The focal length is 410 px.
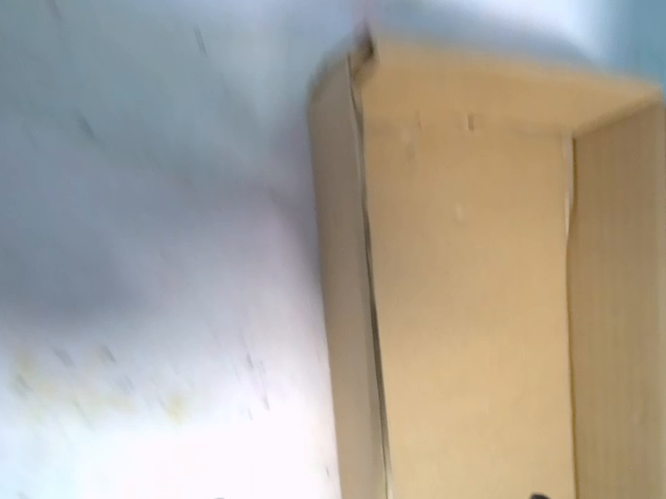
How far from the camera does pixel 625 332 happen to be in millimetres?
205

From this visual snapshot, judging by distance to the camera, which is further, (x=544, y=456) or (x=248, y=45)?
(x=544, y=456)

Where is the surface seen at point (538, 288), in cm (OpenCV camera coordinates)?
(12.0, 2.2, 22.8)

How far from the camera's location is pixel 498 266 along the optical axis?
215 mm

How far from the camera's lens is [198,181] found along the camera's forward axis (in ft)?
0.526

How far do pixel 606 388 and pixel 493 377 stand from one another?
6.9cm

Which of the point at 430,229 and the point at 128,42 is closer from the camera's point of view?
the point at 128,42

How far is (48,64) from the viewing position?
0.476 ft

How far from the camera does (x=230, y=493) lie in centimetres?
15.9

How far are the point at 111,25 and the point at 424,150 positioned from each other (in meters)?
0.129

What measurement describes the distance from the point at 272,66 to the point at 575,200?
18.3 cm

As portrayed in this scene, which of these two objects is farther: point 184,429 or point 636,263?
point 636,263

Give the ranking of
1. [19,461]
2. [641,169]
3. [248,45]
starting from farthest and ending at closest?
[641,169] > [248,45] > [19,461]

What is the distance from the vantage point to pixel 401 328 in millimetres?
191

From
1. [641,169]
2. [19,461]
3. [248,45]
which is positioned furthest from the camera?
[641,169]

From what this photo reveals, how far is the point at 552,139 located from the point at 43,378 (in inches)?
10.10

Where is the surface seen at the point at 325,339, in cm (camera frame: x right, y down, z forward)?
(-0.2, 3.7, 17.6)

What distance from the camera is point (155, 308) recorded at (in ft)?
0.501

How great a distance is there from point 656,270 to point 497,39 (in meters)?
0.140

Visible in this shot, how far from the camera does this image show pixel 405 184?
19.3 centimetres

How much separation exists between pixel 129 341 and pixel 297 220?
73 mm

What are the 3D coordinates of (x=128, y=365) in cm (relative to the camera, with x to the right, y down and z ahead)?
(-6.9, 3.8, 14.9)

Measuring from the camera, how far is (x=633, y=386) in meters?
0.202
